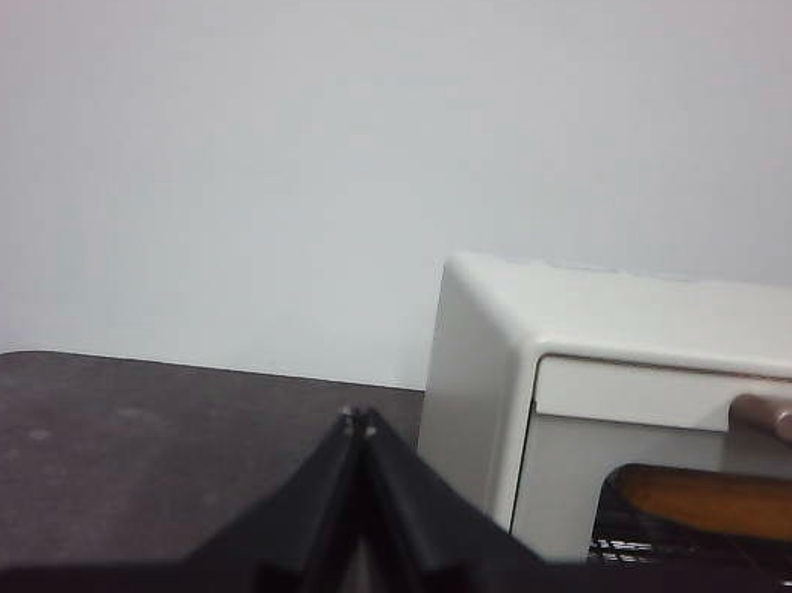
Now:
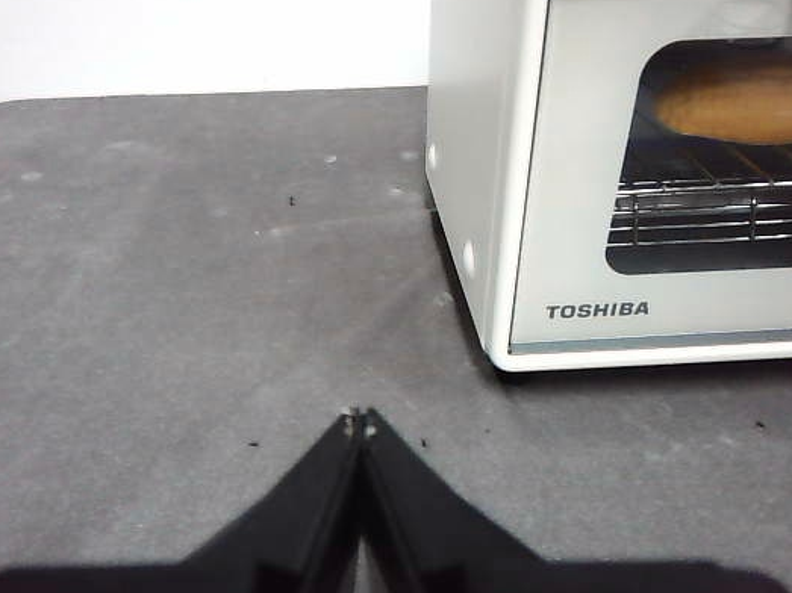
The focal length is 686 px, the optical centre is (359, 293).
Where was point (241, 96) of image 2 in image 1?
[247, 376]
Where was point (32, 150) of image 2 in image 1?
[45, 406]
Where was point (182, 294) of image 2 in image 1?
hidden
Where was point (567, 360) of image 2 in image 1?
out of view
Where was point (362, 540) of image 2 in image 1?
on the gripper
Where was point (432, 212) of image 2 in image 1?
hidden
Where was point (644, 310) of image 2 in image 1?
out of view
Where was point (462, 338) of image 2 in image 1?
out of view
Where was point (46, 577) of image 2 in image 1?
on the gripper
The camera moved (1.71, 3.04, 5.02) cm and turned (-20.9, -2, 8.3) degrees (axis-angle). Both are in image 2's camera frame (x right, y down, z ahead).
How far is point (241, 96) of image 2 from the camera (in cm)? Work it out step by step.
Same point in image 1: (247, 376)
Lens distortion: small
Corrected for the turn = (247, 376) rotated by (20.9, 2, -8.3) degrees = (265, 137)
Parallax in y = 137 - 96 = 41 px
Pixels from centre = 137 - 293 = -156 px
Depth = (focal length * move down - pixels from centre * move ahead) / parallax = (686 * 3.04 - (-156) * 5.02) / 41 = (2085.44 - (-783.12)) / 41 = 2868.56 / 41 = 70.0 cm
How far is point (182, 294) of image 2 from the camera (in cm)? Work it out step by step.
Same point in image 1: hidden, so can't triangulate
Depth ≈ 38.6 cm
